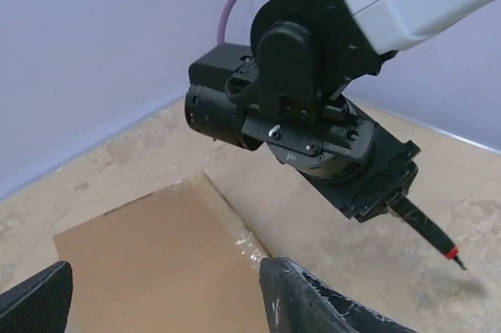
How far left or right of the fingertips is the screwdriver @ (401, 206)? (Unit: cm)
Answer: Right: 18.3 cm
Compute the depth of the screwdriver in camera coordinates. (Unit: cm)
Answer: About 36.1 cm
